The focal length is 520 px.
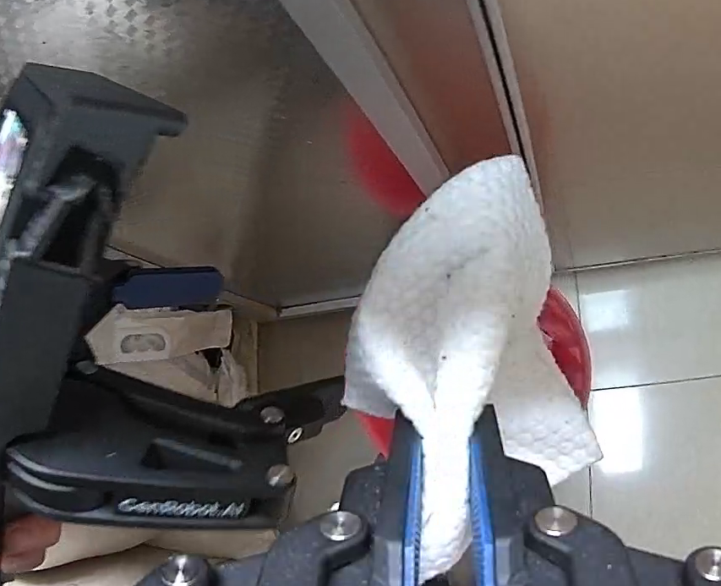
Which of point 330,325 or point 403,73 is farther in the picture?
point 330,325

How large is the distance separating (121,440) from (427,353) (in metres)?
0.085

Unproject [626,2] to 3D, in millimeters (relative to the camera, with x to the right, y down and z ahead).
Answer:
(108, -125, 173)

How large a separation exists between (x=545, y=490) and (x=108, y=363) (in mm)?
568

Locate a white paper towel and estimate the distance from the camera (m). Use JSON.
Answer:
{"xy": [465, 297], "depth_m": 0.113}

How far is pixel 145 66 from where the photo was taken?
211mm

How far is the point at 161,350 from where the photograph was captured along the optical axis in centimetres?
59.5

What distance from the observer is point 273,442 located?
0.504 ft

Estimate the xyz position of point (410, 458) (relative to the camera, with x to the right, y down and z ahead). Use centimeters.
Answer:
(0.9, 3.3, 9.9)

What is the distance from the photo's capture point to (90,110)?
0.087 metres

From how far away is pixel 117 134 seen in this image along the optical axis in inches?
3.69

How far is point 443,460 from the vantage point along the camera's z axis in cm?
10.4

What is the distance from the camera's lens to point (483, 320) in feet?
0.365

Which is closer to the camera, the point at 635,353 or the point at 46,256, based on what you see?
the point at 46,256

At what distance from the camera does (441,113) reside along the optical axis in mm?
274

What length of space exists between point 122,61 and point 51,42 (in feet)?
0.123

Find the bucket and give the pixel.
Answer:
(565, 344)

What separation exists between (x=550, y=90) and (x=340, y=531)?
0.244 metres

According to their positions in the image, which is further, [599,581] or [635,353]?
[635,353]
